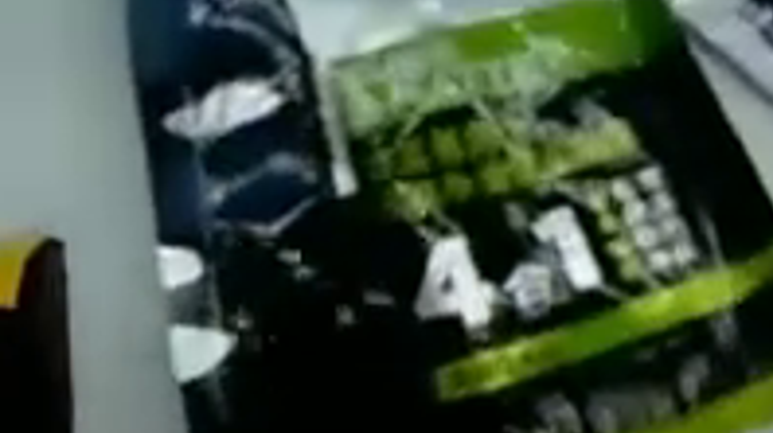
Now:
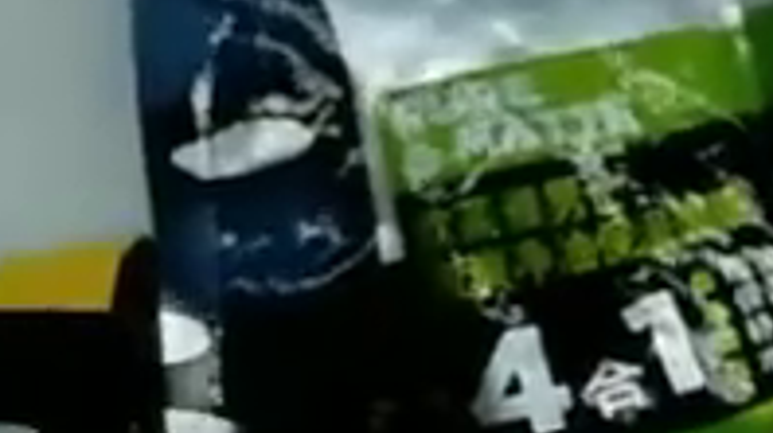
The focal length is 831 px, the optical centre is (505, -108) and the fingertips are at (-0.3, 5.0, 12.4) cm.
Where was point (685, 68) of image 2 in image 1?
[577, 32]
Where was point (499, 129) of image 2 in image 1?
[427, 84]
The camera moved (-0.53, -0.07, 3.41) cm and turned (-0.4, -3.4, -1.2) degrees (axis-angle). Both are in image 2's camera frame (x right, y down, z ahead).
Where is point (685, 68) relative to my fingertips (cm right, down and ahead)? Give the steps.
Same point in image 1: (577, 32)
Lens distortion: small
Corrected for the turn = (577, 32) rotated by (0.4, 3.4, 1.2) degrees = (624, 29)
Disparity in x = 624 − 685 = -61 px
Pixels from centre = 624 − 505 = 119 px
Depth = (focal length × move right − pixels from centre × move ahead) ÷ disparity = (831 × (-0.53) − 119 × 3.41) ÷ (-61) = (-440.43 − 405.79) ÷ (-61) = -846.22 ÷ (-61) = 13.9 cm
Right of the camera = (x − centre x) × depth ÷ focal length = (685 − 505) × 13.9 ÷ 831 = 3.0 cm
Down from the camera = (y − centre y) × depth ÷ focal length = (68 − (-108)) × 13.9 ÷ 831 = 2.9 cm
From the fingertips = (right, down, depth) − fingertips = (3.0, 2.9, 13.9) − (-0.3, 5.0, 12.4) = (3.3, -2.1, 1.5) cm
Would closing now pinch that exact spot? no
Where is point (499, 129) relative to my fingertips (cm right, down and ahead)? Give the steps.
Same point in image 1: (427, 84)
Lens distortion: small
Corrected for the turn = (427, 84) rotated by (0.4, 3.4, 1.2) degrees = (473, 76)
Disparity in y = 76 − 129 = -53 px
Pixels from centre = 76 − (-108) = 184 px
Depth = (focal length × move down − pixels from centre × move ahead) ÷ disparity = (831 × (-0.07) − 184 × 3.41) ÷ (-53) = (-58.17 − 627.44) ÷ (-53) = -685.61 ÷ (-53) = 12.9 cm
Right of the camera = (x − centre x) × depth ÷ focal length = (499 − 505) × 12.9 ÷ 831 = -0.1 cm
Down from the camera = (y − centre y) × depth ÷ focal length = (129 − (-108)) × 12.9 ÷ 831 = 3.7 cm
From the fingertips = (right, down, depth) − fingertips = (-0.1, 3.7, 12.9) − (-0.3, 5.0, 12.4) = (0.2, -1.3, 0.5) cm
Would closing now pinch that exact spot? maybe
